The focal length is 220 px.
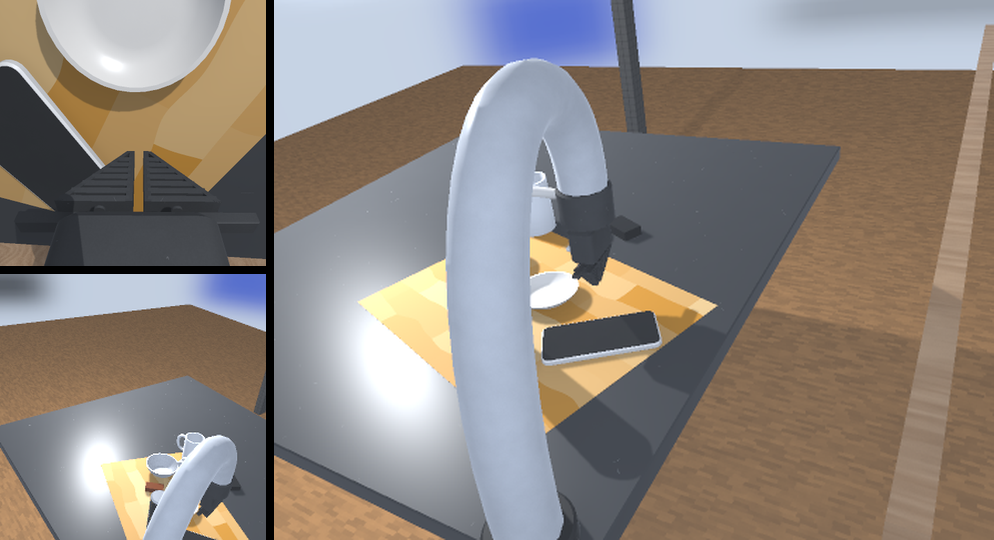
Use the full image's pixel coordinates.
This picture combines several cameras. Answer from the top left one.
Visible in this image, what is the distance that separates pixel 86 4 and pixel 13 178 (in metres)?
0.17

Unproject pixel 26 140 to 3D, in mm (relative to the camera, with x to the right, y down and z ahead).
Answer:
(-82, 6, 176)

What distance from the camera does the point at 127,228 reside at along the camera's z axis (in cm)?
8.7

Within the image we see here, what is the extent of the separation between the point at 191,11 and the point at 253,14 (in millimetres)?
38

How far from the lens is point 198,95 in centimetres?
15.9

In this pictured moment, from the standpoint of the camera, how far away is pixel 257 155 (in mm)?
192

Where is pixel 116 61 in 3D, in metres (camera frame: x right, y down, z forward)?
(-0.010, -0.045, 0.140)

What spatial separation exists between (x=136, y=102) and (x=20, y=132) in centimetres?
8.9

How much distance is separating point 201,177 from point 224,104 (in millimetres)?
78

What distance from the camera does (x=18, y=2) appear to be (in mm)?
129

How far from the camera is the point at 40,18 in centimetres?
13.4

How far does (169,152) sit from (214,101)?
2.27 inches

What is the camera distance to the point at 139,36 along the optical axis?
134 millimetres

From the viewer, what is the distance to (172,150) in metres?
0.19

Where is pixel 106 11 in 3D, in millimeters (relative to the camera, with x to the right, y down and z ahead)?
(-15, -69, 127)

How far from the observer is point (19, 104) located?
15.8 cm

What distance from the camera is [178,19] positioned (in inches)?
5.01

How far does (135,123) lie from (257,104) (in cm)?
9.3
